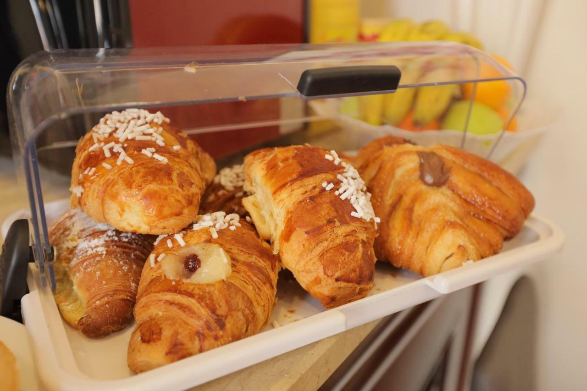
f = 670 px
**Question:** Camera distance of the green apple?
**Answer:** 73.6 centimeters.

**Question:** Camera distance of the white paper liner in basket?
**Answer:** 74.0 centimeters.

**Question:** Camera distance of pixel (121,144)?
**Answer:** 53.8 centimeters.

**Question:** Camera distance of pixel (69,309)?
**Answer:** 51.6 centimeters.

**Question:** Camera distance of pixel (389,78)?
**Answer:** 57.0 centimeters.

